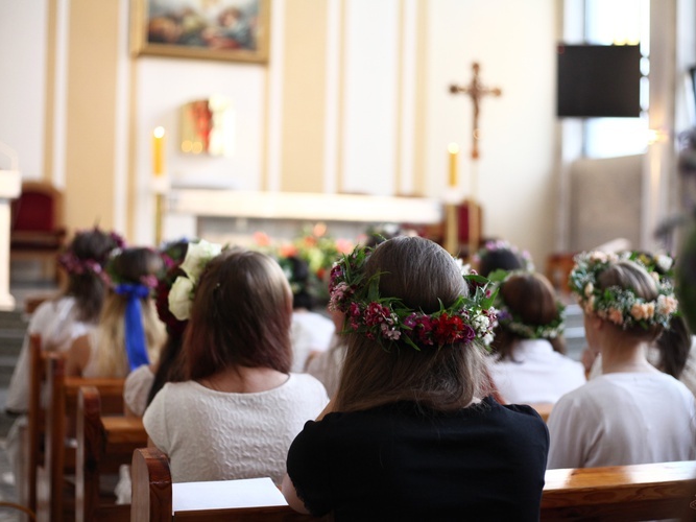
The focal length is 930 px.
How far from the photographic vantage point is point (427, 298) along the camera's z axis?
1608mm

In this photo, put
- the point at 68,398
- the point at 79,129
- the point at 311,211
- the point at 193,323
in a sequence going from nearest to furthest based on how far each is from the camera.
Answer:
the point at 193,323
the point at 68,398
the point at 311,211
the point at 79,129

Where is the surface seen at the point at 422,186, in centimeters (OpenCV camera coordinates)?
(93, -94, 1164)

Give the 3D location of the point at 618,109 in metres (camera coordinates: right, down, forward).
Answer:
(1.47, -0.83, 5.05)

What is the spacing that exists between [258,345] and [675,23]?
28.4 ft

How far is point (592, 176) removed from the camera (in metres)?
11.7

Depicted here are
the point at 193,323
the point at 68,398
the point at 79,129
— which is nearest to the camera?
the point at 193,323

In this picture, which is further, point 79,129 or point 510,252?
point 79,129

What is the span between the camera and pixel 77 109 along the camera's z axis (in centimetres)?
1053

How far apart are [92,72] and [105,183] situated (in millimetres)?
1266

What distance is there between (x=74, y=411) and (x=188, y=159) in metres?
7.64

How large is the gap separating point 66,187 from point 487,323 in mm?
9507

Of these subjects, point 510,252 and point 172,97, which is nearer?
point 510,252

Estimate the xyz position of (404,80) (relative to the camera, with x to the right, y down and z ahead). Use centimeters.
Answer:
(70, -225, 1157)

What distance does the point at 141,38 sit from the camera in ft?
34.7

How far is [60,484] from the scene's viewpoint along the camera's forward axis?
10.8 ft

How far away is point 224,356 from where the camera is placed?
2242 millimetres

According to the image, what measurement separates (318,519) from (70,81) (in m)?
9.75

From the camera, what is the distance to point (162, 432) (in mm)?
2186

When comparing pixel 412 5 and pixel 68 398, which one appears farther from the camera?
pixel 412 5

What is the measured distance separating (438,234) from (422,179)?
1.57 metres

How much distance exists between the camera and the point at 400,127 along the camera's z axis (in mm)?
11551

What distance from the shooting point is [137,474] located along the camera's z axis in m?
1.60
